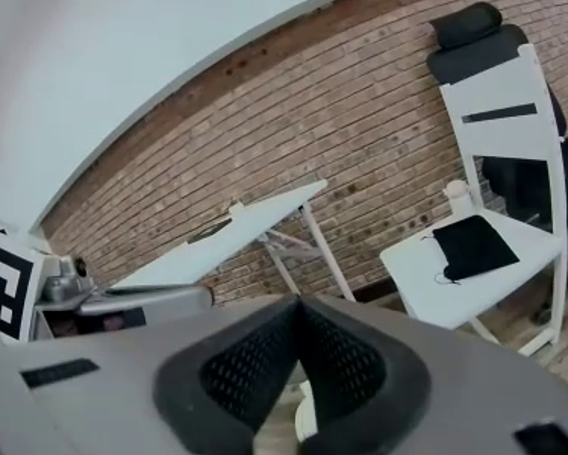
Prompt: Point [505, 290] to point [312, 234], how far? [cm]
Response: 55.1 centimeters

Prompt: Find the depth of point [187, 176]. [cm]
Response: 114.1 centimeters

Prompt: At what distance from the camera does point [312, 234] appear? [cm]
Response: 76.0 centimeters

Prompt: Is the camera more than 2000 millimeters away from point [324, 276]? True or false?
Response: false

